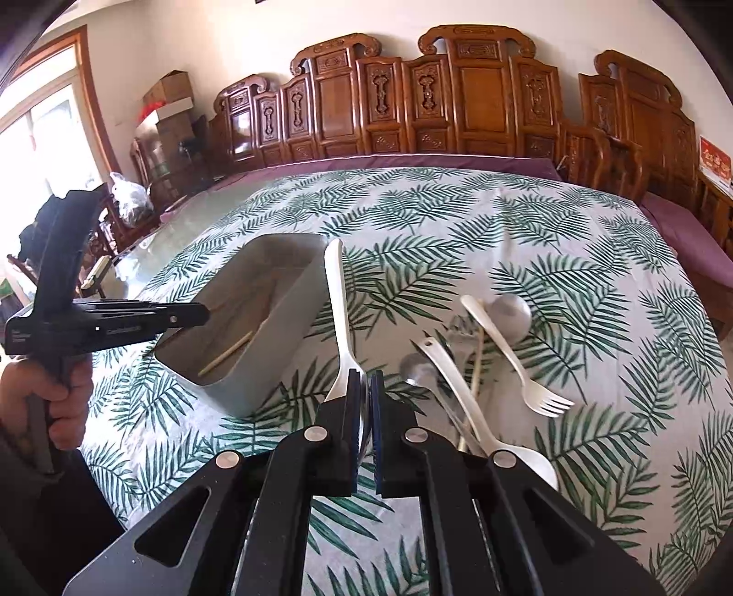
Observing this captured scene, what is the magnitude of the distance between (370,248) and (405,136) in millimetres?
1023

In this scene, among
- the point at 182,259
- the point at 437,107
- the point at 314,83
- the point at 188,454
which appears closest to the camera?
the point at 188,454

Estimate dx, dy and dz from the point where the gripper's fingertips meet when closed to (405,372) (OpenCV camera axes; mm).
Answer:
(32, 15, 97)

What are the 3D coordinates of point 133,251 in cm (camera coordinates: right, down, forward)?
(-73.4, -18.4, 65.8)

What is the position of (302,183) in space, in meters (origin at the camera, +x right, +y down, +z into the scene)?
(-0.157, -0.318, 0.652)

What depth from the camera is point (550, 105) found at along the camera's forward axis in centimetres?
73.6

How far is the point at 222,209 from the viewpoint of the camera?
0.66 m

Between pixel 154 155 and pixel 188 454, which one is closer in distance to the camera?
pixel 188 454

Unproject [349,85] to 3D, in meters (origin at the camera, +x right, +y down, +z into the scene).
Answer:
(-0.075, -1.081, 1.050)

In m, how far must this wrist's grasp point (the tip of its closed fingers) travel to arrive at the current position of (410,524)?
0.10

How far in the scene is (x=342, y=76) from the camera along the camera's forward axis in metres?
1.03

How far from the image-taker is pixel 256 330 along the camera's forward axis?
0.29m

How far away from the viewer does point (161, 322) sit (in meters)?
0.15

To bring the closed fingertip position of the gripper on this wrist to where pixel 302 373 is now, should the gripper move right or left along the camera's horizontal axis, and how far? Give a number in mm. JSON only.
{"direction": "left", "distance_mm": 56}

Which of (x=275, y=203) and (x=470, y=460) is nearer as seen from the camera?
(x=470, y=460)

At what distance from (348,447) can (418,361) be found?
165 mm

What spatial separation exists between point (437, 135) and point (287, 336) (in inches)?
46.32

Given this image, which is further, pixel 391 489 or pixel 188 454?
pixel 188 454

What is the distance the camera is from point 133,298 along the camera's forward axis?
16.77 inches

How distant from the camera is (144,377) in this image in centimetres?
26.8

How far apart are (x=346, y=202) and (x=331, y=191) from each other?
87mm

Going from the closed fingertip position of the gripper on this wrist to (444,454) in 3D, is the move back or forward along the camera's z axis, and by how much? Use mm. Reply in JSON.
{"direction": "back", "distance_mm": 64}

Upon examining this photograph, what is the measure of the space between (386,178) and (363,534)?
0.61m

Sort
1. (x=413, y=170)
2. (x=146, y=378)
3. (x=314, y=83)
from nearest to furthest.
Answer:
(x=146, y=378), (x=413, y=170), (x=314, y=83)

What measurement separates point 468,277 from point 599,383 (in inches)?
7.02

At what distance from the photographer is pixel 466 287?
0.28m

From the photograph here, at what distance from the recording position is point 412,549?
0.414 feet
